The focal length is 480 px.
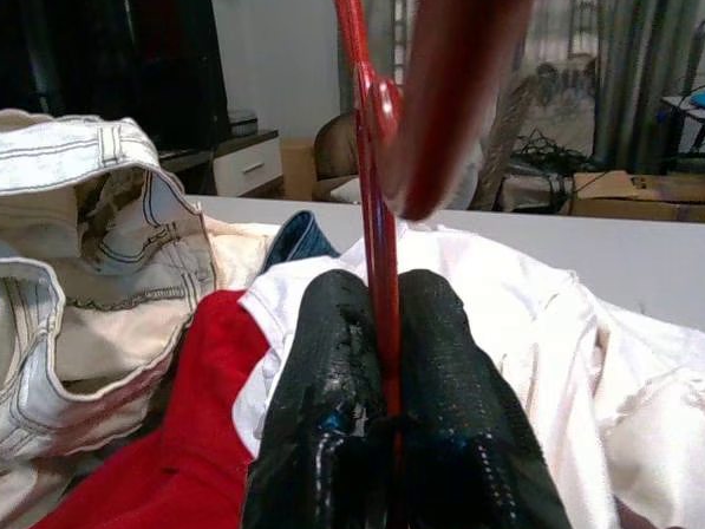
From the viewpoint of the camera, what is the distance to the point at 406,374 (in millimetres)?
70

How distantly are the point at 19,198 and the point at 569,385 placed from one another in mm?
324

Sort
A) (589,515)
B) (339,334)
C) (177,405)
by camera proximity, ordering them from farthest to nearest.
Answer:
1. (177,405)
2. (589,515)
3. (339,334)

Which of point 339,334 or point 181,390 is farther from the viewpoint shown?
point 181,390

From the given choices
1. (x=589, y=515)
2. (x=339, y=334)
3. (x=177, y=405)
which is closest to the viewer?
(x=339, y=334)

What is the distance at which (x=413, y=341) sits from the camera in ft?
0.238

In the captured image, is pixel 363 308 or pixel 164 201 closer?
pixel 363 308

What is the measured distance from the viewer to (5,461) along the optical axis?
0.834 feet

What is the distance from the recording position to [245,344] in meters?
0.303

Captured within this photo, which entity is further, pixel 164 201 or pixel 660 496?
pixel 164 201

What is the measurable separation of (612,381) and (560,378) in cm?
4.8

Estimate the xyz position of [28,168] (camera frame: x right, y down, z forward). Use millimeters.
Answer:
(-192, -57, 280)

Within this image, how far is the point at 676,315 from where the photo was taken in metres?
0.443

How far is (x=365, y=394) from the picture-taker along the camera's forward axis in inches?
2.44

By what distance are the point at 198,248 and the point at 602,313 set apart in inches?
12.48

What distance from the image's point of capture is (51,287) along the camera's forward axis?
0.258 metres

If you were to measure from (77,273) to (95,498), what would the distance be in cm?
18.5

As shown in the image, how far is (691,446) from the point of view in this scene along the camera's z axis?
21.7 cm

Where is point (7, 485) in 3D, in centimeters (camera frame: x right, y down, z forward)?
(-18.7, 12.0, 26.2)

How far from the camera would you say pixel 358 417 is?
59 mm

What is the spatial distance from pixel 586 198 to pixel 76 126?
4.220 feet

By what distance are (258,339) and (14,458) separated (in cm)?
13.9

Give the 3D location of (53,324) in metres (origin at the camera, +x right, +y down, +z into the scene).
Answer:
(-0.153, 0.031, 0.244)
